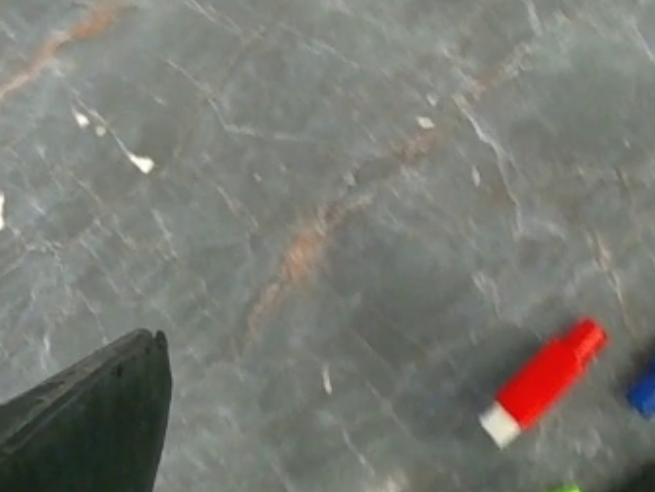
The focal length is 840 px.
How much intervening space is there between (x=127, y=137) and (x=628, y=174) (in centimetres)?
14.8

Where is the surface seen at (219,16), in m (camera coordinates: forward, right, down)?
(0.261, -0.032, -0.070)

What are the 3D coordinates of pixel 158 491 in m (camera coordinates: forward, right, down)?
(0.243, -0.046, 0.069)

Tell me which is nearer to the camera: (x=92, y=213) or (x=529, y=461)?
(x=529, y=461)

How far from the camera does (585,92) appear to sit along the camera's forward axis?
0.24m

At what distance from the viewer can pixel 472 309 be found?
0.23 metres

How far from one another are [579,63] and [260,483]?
15.0cm

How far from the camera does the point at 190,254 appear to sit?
252mm

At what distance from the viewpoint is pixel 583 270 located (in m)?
0.23

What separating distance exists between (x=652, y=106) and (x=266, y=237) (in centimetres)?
11.7

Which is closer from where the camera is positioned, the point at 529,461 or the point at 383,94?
the point at 529,461

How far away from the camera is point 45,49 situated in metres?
0.27

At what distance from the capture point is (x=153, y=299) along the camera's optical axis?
0.827ft

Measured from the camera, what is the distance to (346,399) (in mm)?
237

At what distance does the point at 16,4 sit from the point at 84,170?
6.0 centimetres

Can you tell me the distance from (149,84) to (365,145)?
69 millimetres

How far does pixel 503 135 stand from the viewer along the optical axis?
23.9 cm

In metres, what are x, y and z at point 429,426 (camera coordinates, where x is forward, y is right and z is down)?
(0.231, 0.029, 0.050)

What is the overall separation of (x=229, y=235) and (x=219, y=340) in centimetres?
3.1

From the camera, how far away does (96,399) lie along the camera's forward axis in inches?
4.72
